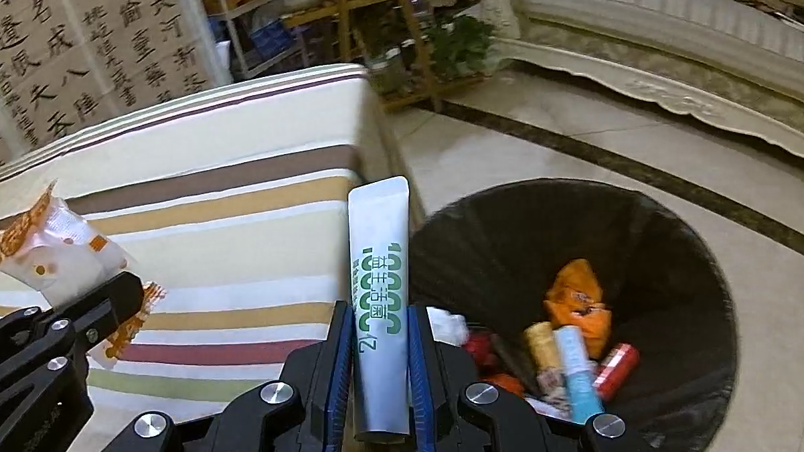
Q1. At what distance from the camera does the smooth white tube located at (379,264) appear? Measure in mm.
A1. About 129 mm from the camera.

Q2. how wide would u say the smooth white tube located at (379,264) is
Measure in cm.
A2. I'd put it at 1.6 cm.

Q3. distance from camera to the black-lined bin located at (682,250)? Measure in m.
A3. 0.259 m, roughly.

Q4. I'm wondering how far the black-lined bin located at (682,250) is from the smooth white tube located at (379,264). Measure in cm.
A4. Looks like 26.9 cm.

